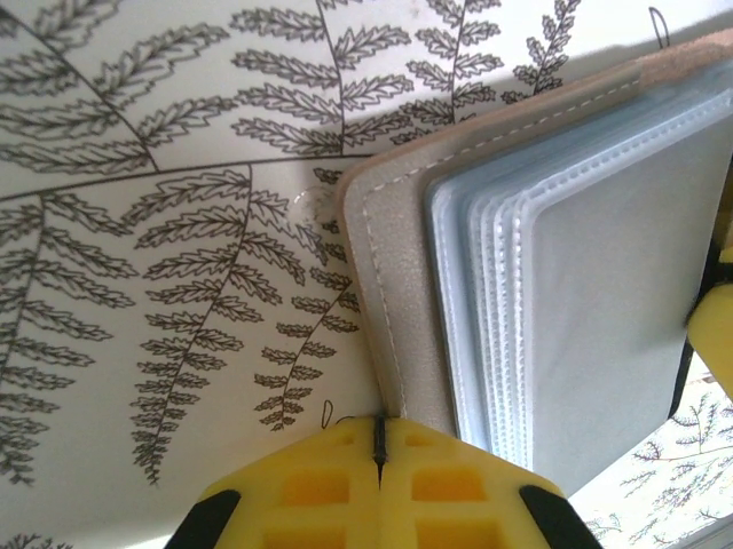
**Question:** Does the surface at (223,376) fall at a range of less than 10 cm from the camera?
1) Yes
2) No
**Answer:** 1

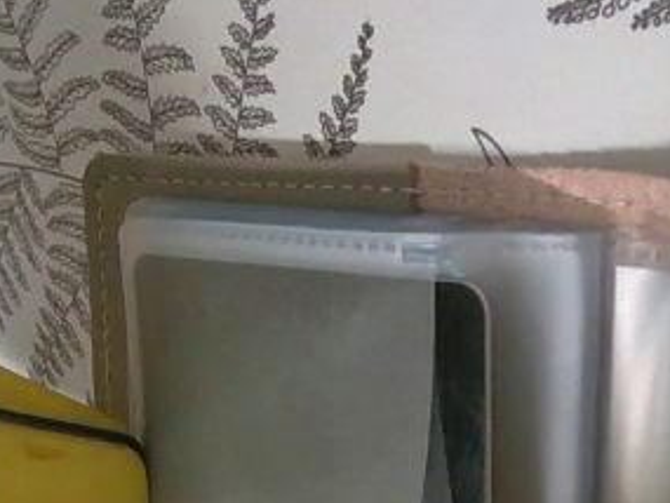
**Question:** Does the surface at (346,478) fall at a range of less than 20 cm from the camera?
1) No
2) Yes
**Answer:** 2

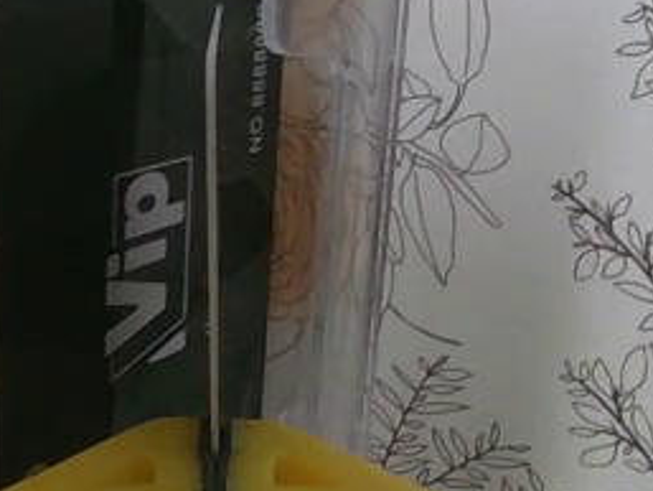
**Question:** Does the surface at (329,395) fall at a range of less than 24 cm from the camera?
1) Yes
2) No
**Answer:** 1

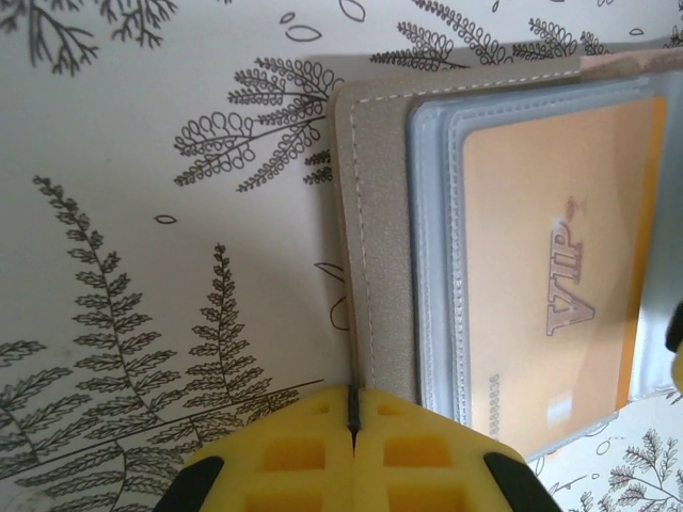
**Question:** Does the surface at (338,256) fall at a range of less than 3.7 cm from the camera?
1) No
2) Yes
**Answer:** 1

